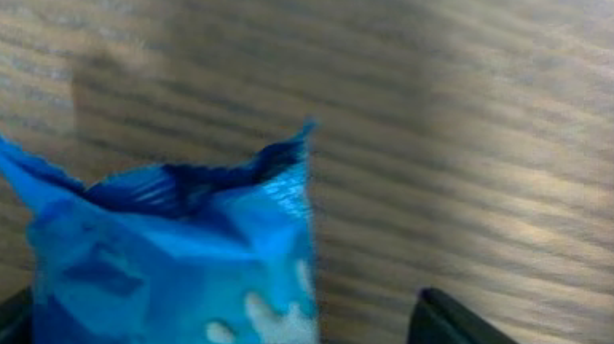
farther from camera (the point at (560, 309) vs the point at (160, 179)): the point at (560, 309)
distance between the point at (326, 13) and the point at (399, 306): 2.6 inches
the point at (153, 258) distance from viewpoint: 2.5 inches
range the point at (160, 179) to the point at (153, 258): 0.6 inches
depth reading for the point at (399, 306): 4.7 inches
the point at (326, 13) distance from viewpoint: 4.6 inches
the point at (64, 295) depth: 2.6 inches
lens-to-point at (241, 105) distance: 4.3 inches
